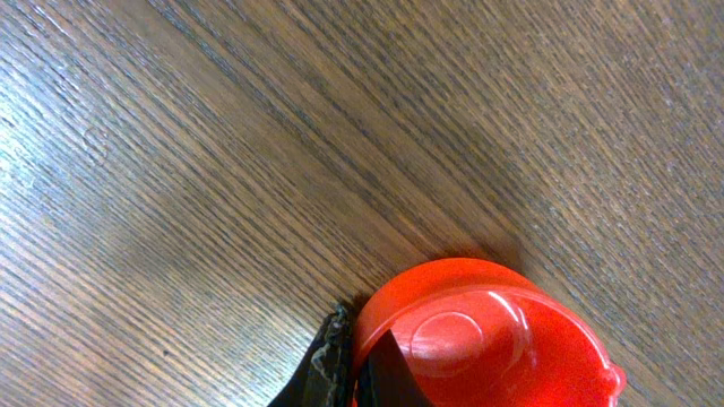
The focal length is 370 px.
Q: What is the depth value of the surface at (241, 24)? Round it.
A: About 8 centimetres from the camera.
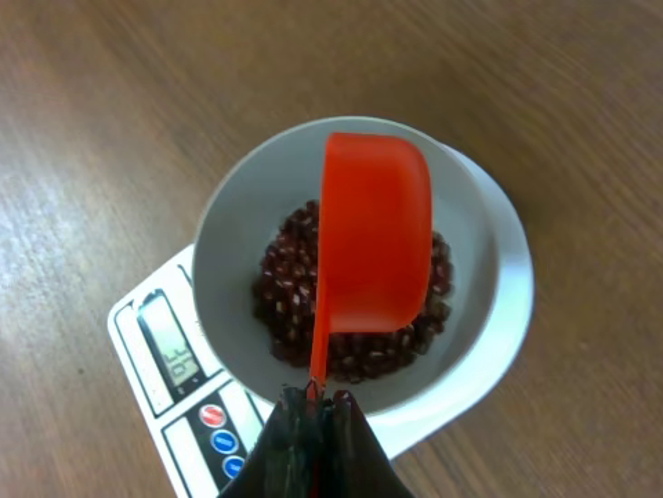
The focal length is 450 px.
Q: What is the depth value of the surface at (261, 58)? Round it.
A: About 32 centimetres from the camera.
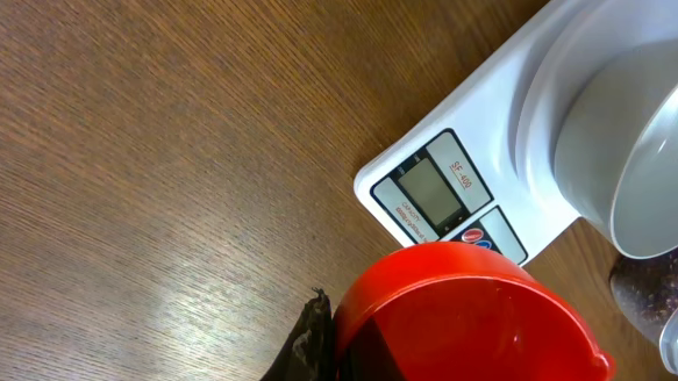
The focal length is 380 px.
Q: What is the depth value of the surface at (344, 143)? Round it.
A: About 21 centimetres from the camera.
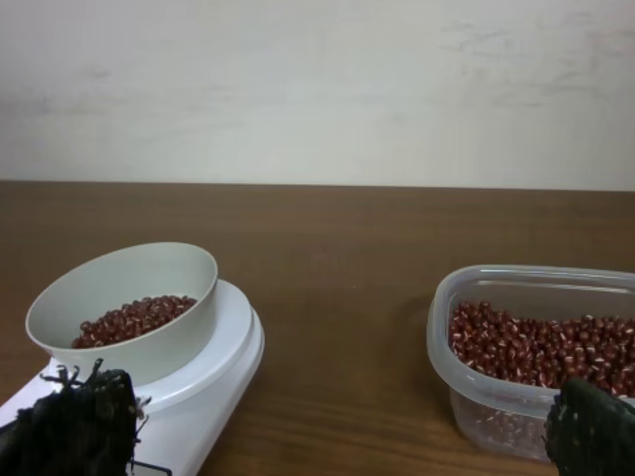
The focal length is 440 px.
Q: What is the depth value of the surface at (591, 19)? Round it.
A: About 46 centimetres from the camera.
